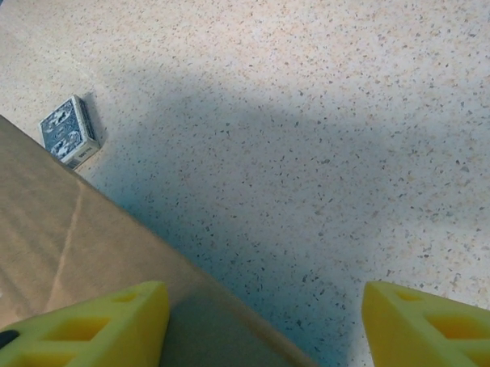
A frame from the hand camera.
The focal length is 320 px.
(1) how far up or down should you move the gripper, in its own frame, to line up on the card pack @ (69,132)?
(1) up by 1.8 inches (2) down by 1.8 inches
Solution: 2
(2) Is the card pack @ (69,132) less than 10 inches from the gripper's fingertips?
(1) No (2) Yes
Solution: 1
